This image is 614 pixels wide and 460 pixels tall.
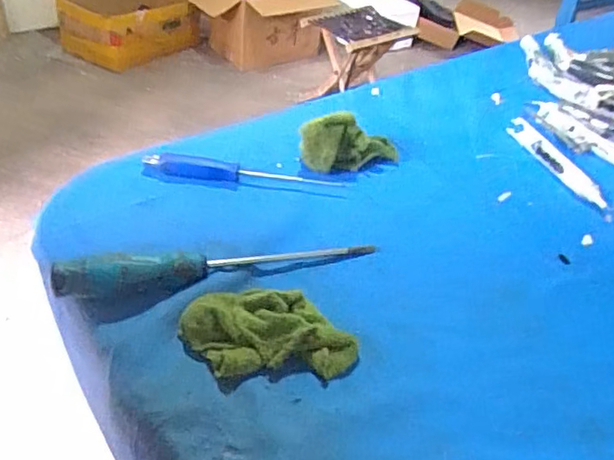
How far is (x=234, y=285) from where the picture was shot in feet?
1.433

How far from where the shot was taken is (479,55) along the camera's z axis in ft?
2.783

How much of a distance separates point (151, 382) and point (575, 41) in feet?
3.594

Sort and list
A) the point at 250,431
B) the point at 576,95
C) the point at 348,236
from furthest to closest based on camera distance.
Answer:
the point at 576,95, the point at 348,236, the point at 250,431

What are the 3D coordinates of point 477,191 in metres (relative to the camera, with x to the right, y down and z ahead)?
(0.176, -0.040, 0.573)

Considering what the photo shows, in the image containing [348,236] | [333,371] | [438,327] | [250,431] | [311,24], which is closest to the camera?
[250,431]

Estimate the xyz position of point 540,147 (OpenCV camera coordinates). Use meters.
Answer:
(0.268, -0.095, 0.633)

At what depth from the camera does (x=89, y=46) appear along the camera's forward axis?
2.095m

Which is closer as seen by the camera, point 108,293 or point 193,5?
point 108,293

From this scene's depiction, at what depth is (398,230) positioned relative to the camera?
1.680 ft

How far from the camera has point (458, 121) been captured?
692 mm

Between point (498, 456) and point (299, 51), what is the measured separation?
6.428 ft

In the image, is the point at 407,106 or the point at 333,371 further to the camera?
the point at 407,106

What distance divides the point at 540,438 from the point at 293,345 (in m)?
0.171

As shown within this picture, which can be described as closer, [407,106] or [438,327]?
[438,327]

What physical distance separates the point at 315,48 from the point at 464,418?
1.910 m

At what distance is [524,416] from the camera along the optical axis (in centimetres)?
37.5

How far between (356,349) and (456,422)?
0.264 ft

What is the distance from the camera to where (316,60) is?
7.044 ft

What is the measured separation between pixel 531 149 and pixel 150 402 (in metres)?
0.506

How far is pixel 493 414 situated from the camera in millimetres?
376

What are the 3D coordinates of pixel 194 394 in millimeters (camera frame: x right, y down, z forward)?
(-72, 105, 366)

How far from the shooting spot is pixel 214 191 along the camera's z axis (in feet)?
1.749
